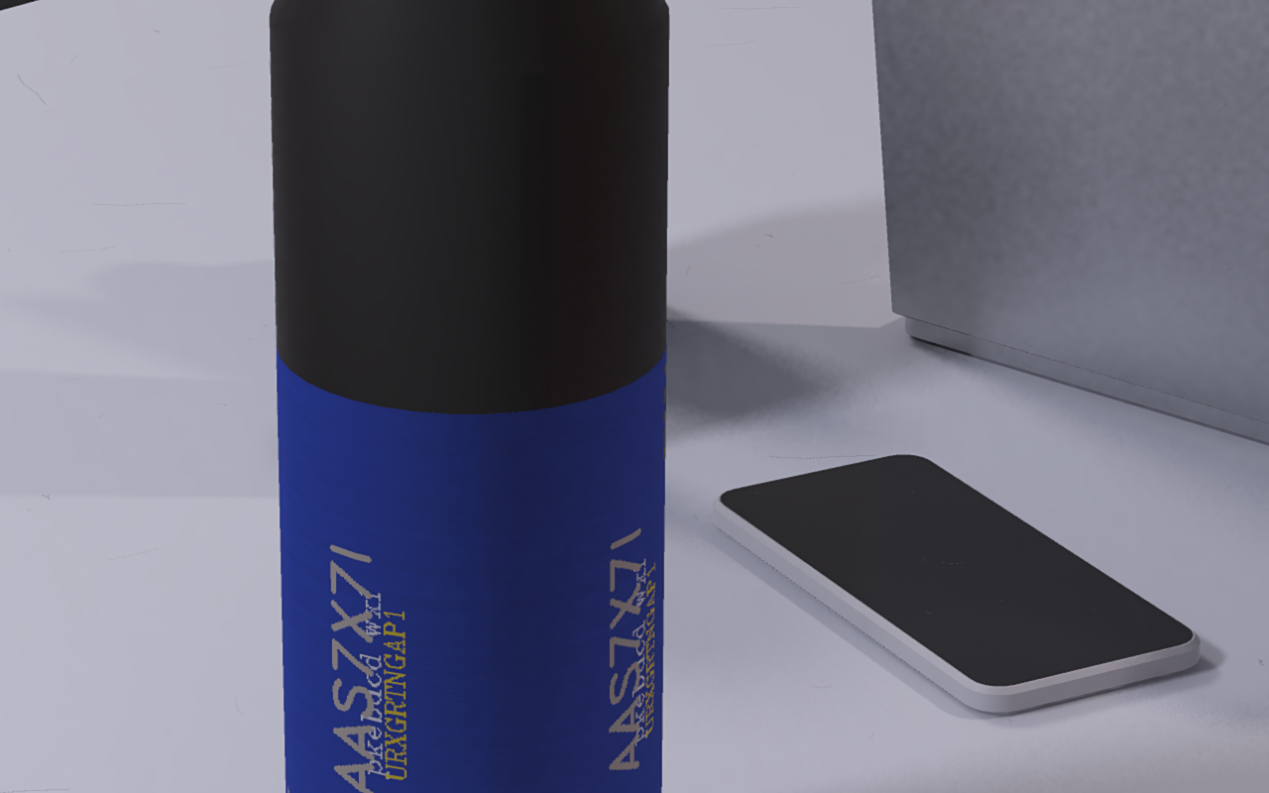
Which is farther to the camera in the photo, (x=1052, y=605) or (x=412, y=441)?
(x=1052, y=605)

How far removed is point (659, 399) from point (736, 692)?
8.36 inches

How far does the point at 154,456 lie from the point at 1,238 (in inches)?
7.68

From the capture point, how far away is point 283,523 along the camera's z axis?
111.2 cm

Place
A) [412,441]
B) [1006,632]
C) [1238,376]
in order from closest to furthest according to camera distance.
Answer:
[412,441] < [1006,632] < [1238,376]

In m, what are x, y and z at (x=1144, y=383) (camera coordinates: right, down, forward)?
(0.153, -0.004, 1.475)

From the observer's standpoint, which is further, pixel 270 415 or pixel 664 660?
pixel 270 415

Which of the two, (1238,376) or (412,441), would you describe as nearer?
(412,441)

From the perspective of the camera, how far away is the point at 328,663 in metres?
1.103

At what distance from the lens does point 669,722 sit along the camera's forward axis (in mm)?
1279

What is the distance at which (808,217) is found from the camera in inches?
64.40

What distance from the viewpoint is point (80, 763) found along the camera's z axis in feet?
4.115

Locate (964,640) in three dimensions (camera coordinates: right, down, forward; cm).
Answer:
(8.8, 6.5, 130.8)

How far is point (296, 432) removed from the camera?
1092 mm

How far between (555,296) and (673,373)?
44.6cm

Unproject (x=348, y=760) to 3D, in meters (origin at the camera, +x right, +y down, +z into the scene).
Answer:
(-0.065, 0.082, 1.108)

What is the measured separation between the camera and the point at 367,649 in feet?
3.590

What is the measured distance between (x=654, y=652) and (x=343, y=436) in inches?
3.75

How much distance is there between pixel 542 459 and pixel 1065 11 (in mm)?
408

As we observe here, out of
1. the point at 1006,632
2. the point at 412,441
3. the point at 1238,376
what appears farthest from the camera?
the point at 1238,376

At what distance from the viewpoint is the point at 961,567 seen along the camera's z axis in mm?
1352

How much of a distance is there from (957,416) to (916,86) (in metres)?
0.101

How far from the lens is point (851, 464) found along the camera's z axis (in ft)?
4.655
